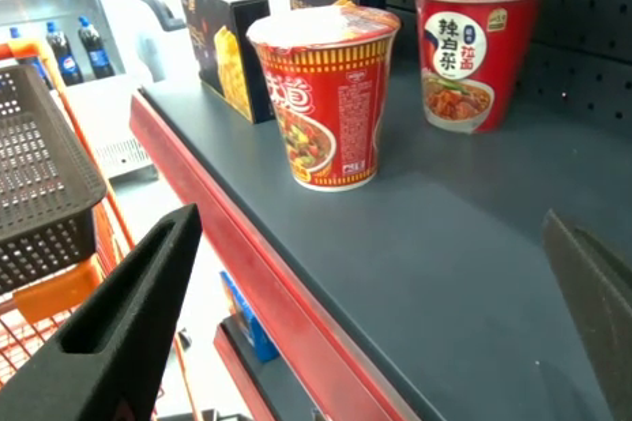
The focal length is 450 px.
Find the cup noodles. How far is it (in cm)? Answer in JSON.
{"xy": [323, 100], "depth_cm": 25.0}
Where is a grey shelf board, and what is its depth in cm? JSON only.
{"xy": [481, 289], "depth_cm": 22.8}
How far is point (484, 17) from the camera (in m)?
0.291
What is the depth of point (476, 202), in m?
0.286
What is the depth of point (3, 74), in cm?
61.2
